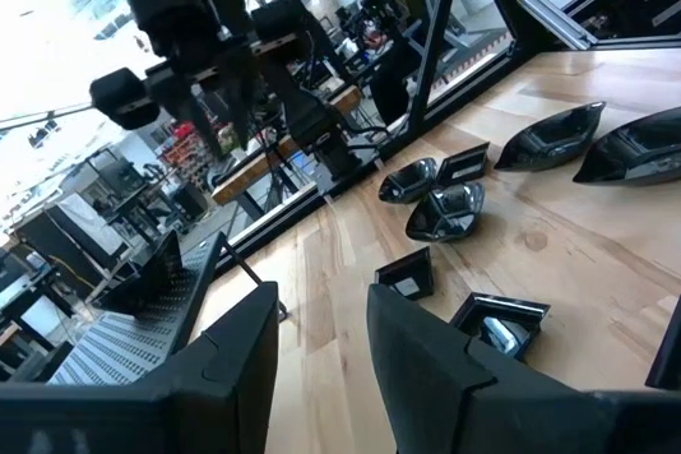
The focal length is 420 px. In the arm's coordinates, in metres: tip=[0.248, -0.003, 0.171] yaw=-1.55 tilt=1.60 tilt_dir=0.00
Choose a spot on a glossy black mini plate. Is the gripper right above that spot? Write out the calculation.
Glossy black mini plate: pixel (500, 319)
Going straight down, the gripper lands: below the image
Gap right in the image ≈ 0.051 m
Gap up in the image ≈ 0.165 m
Image right, in the arm's axes = (cos(yaw), sin(yaw)) = (cos(-1.55), sin(-1.55)) = (0.021, -1.000)
Image up, in the arm's axes = (-sin(yaw), cos(yaw)) = (1.000, 0.021)
Move = gap right · image right + gap up · image up = 0.051 · (0.021, -1.000) + 0.165 · (1.000, 0.021) = (0.166, -0.048) m
Target = tip + move = (0.248, -0.003) + (0.166, -0.048) = (0.414, -0.051) m
Length of the move = √(0.166² + (-0.048)²) = 0.173 m
Lined up (within 0.02 m)? 0.173 ≥ 0.02, so no
